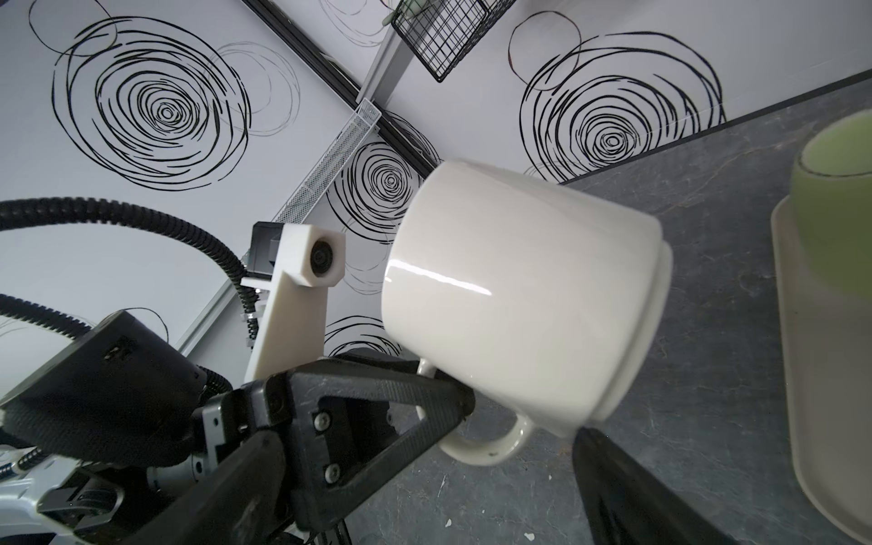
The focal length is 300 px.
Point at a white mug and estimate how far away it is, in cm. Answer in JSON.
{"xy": [528, 273], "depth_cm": 9.2}
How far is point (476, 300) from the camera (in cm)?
9.6
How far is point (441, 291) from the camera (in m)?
0.101
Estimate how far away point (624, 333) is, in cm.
8.2
